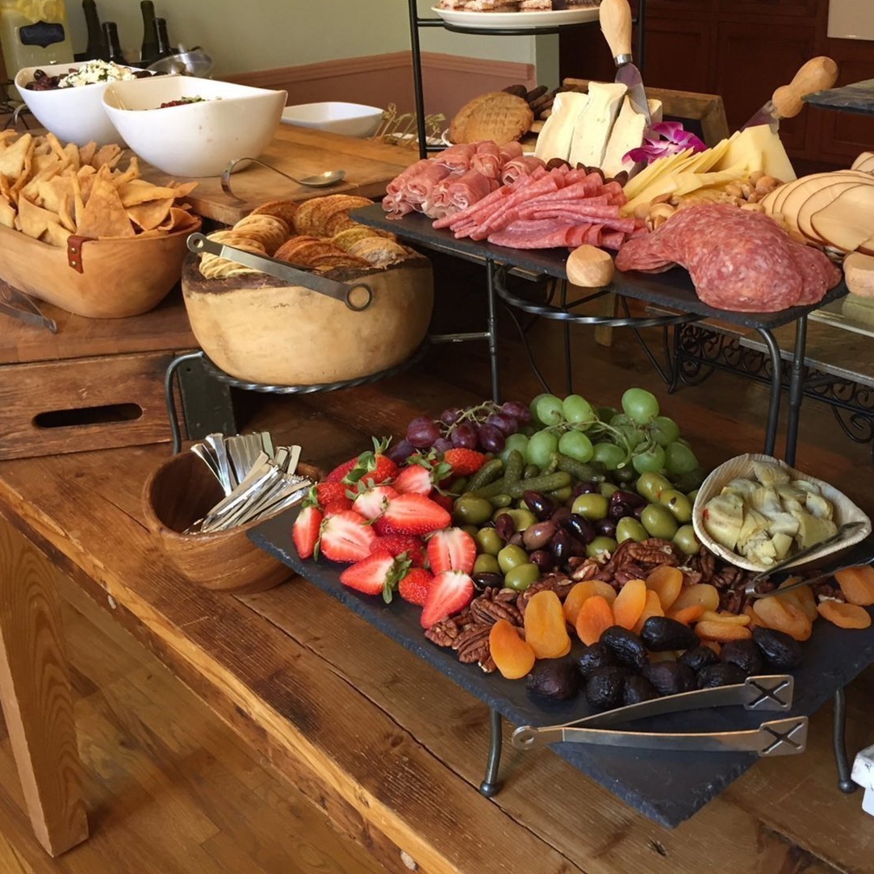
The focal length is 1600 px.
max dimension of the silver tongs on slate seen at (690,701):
0.7 feet
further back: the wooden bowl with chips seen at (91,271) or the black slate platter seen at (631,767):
the wooden bowl with chips
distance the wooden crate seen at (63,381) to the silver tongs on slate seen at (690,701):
2.8 feet
